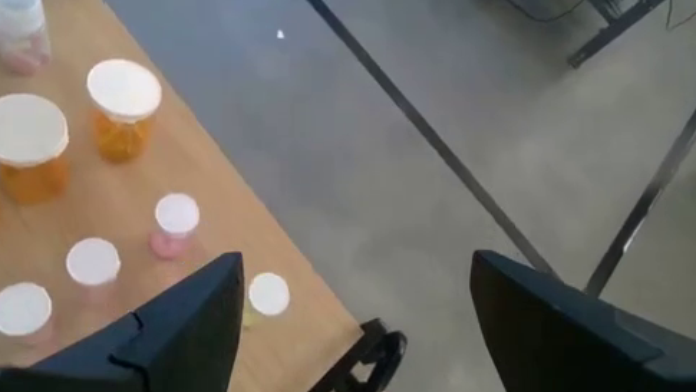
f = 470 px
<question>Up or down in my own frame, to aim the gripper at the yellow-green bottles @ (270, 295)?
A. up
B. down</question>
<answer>B.</answer>
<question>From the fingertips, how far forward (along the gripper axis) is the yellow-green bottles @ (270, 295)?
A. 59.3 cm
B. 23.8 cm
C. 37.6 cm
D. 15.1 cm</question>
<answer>D.</answer>
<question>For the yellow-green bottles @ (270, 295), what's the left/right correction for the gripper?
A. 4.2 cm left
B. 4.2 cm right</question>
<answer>A.</answer>
